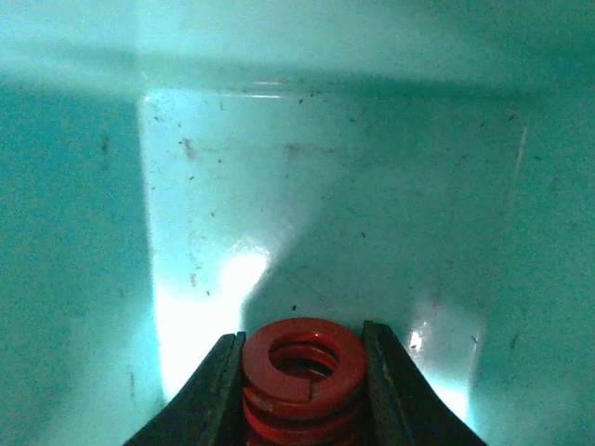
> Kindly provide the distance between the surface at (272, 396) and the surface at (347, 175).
It comes to 5.0 centimeters.
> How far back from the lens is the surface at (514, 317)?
Roughly 8.1 centimeters from the viewpoint.
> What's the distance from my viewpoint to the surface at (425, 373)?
Looks like 9.6 centimeters.
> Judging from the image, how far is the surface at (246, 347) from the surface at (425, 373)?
Around 4.9 centimeters.
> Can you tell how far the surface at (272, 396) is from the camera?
The surface at (272, 396) sits about 7.0 centimeters away.
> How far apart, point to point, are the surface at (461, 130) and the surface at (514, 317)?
About 4.4 centimeters.
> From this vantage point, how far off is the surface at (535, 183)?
It's roughly 7.6 centimeters from the lens.
